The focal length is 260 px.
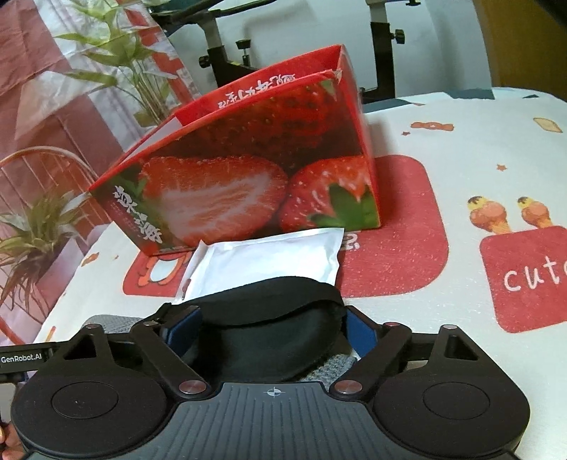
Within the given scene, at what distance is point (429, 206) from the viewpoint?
192mm

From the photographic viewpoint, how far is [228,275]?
0.225m

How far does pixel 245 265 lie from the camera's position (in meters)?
0.223

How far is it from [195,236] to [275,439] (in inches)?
9.93

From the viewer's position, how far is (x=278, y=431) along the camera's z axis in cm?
4.3

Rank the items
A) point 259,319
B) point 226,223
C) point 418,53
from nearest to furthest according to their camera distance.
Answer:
point 259,319, point 226,223, point 418,53

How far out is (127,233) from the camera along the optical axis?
0.309 m

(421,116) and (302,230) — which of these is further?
(421,116)

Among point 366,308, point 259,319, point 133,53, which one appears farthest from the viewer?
point 133,53

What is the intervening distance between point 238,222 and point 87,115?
0.569m

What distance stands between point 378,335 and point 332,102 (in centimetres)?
12.7

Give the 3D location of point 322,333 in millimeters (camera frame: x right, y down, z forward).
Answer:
(25, 42, 123)

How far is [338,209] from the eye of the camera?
0.199 m

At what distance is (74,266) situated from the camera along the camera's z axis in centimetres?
46.6

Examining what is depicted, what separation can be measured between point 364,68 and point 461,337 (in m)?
1.155

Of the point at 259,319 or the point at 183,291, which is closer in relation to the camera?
the point at 259,319

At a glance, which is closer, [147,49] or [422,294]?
[422,294]

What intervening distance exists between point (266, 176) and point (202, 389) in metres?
0.163

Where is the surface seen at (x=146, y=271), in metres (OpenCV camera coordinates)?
(-0.162, 0.032, 0.319)

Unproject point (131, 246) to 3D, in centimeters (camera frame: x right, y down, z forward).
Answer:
(-23.4, -0.2, 40.2)

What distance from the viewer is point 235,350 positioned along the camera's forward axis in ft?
0.414

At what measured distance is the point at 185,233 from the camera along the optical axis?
0.275 metres

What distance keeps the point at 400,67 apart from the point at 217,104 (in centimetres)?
92.4
